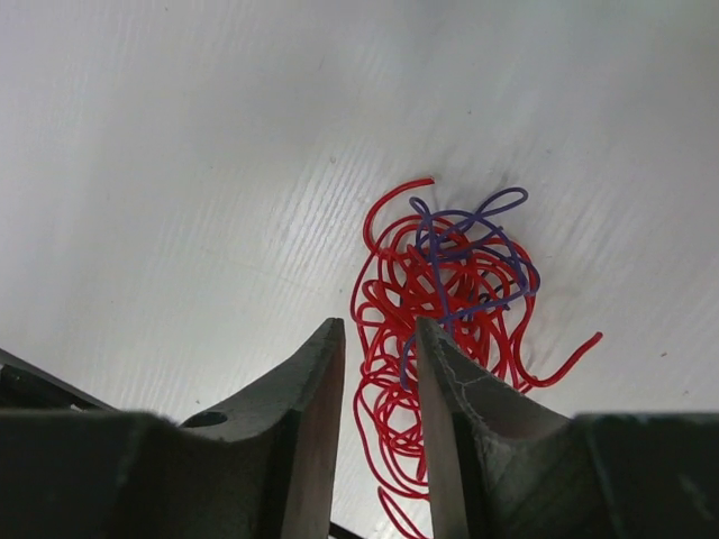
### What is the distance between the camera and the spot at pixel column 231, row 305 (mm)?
Approximately 246 mm.

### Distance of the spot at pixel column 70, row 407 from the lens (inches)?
About 11.4 in.

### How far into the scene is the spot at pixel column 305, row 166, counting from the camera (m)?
The depth is 0.214 m.

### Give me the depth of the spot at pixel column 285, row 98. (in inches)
Roughly 8.2 in.

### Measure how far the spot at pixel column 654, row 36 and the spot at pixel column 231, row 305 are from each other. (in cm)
~21.2 cm

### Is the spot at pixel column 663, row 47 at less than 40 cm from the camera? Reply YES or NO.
YES

